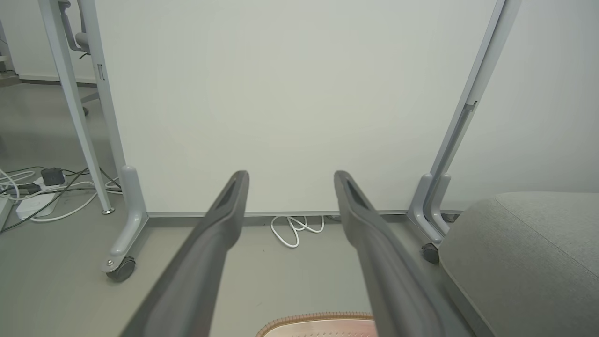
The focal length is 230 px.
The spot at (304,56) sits 56.9 cm from the camera.
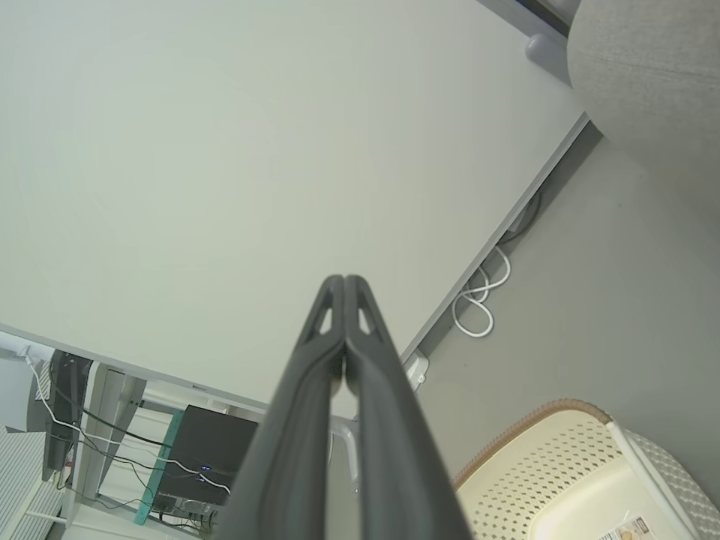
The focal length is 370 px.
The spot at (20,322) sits 75.6 cm from the camera.
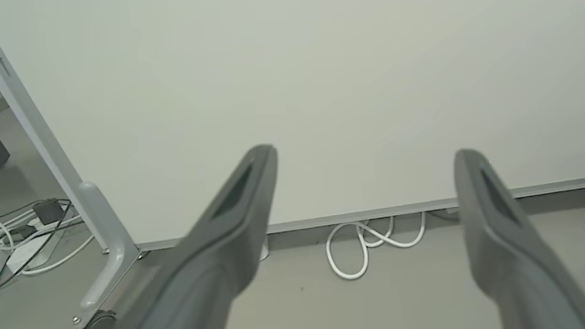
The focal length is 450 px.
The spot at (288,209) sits 86.1 cm from the camera.
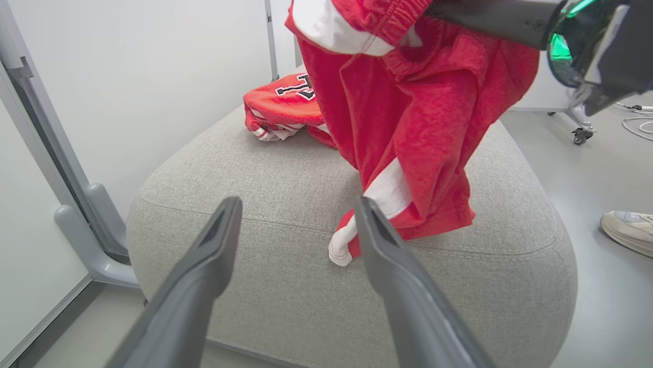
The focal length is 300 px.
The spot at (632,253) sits 68.7 cm from the camera.
